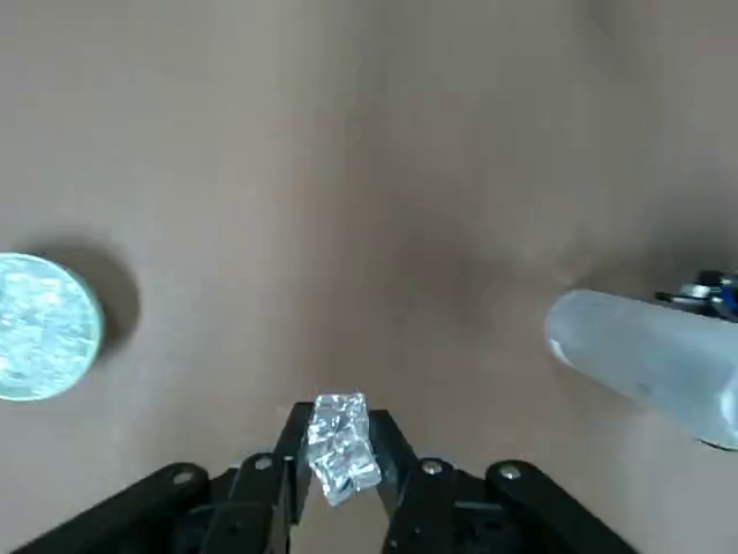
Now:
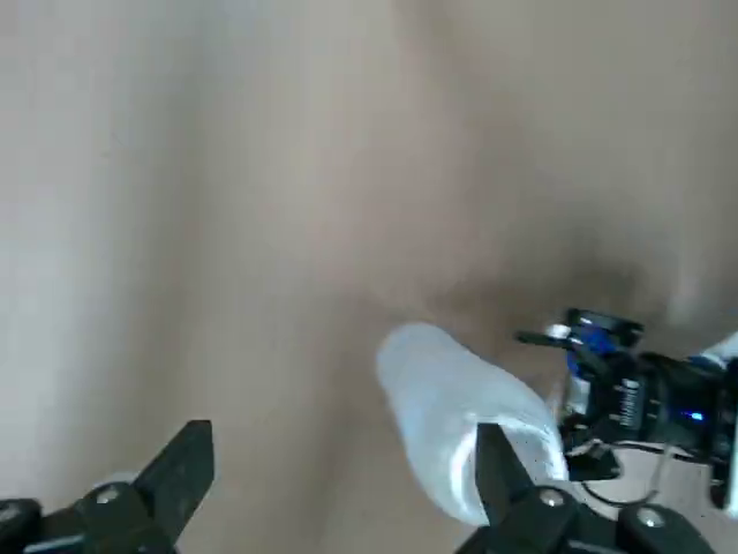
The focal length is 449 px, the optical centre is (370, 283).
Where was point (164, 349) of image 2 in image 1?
[345, 320]
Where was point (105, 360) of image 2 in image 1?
[292, 333]
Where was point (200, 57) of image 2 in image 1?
[371, 41]
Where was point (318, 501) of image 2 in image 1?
[482, 450]
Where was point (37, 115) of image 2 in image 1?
[223, 105]
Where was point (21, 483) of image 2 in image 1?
[223, 446]
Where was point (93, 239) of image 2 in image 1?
[278, 221]
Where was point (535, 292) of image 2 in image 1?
[671, 253]
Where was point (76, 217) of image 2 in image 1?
[261, 201]
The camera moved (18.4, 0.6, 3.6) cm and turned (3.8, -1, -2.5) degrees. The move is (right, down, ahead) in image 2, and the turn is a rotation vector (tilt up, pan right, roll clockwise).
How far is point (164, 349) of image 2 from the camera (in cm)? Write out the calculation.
In image 1: (345, 320)
Lens distortion: small
With the camera's turn undone = (345, 320) rotated by (-3.8, 1, 2.5) degrees = (350, 349)
Disparity in x = 350 - 164 = 186 px
Pixels from centre = 350 - 370 = -20 px
Depth = (focal length · move right - pixels from centre · move ahead) / disparity = (449 · 18.4 - (-20) · 3.6) / 186 = (8261.6 - (-72)) / 186 = 8333.6 / 186 = 44.8 cm
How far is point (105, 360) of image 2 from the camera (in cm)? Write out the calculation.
In image 1: (292, 333)
Lens distortion: small
With the camera's turn undone = (292, 333) rotated by (-3.8, 1, 2.5) degrees = (297, 360)
Disparity in x = 297 - 105 = 192 px
Pixels from centre = 297 - 370 = -73 px
Depth = (focal length · move right - pixels from centre · move ahead) / disparity = (449 · 18.4 - (-73) · 3.6) / 192 = (8261.6 - (-262.8)) / 192 = 8524.4 / 192 = 44.4 cm
